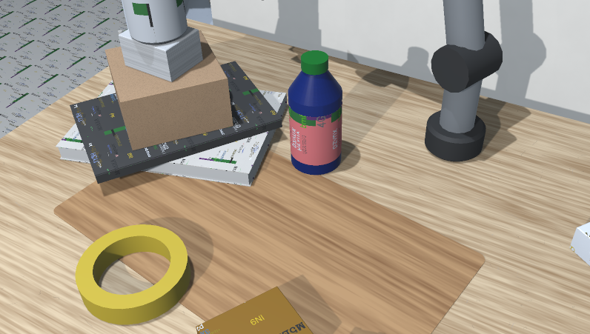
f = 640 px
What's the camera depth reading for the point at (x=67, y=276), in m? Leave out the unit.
0.647
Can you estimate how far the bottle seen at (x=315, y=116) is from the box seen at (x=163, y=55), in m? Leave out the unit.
0.183
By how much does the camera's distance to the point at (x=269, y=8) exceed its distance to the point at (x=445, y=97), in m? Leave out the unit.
0.360
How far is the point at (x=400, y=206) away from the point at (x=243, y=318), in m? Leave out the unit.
0.235
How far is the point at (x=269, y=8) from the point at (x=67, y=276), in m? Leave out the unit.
0.622
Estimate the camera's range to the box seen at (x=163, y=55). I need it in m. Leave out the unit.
0.710
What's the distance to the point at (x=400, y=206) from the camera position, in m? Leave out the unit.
0.709
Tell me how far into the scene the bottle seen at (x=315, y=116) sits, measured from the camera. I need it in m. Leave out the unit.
0.699
